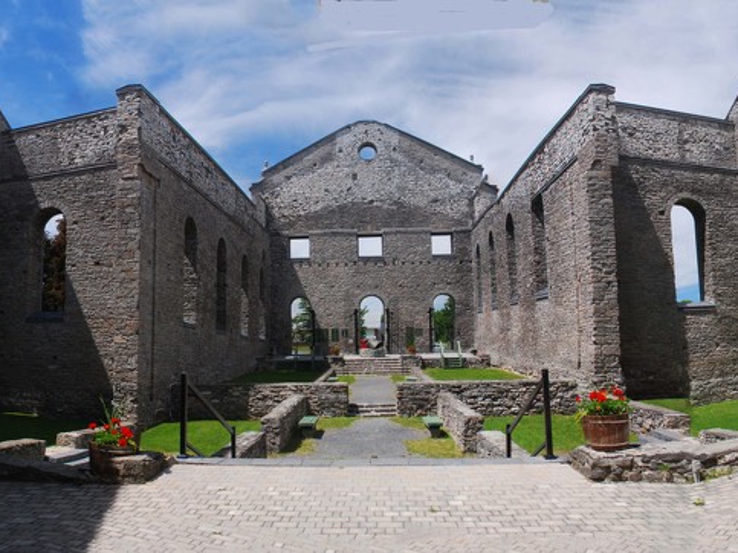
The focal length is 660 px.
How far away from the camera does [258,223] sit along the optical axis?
91.9 ft

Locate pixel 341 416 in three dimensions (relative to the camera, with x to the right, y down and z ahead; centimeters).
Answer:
(-70, 343, 1630)

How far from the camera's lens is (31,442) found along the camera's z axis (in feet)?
31.9

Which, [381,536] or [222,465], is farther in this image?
[222,465]

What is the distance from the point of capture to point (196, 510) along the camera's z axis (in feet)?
19.5

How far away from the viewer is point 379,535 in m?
5.26

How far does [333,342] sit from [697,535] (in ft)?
82.7

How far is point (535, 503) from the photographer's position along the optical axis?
6146 mm

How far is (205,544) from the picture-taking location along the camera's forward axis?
503 cm

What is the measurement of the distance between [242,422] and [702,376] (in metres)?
11.5

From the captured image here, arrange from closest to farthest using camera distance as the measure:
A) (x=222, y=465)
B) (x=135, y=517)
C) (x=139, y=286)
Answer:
(x=135, y=517), (x=222, y=465), (x=139, y=286)

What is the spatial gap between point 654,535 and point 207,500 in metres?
3.91

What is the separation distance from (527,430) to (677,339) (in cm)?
623

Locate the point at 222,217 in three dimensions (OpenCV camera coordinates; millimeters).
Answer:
(-4730, -1882, 21199)

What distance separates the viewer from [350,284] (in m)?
30.5

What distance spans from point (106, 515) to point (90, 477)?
4.27ft

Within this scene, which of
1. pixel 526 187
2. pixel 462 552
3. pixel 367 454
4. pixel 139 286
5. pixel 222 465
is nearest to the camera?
pixel 462 552

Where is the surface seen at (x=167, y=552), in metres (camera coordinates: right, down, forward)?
(-1.50, 2.04, 4.87)

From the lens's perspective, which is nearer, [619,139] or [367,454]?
[367,454]

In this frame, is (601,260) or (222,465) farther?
(601,260)

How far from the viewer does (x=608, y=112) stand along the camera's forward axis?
16846mm

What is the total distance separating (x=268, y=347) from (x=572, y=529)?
23.9 m

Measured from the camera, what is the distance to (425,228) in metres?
31.2
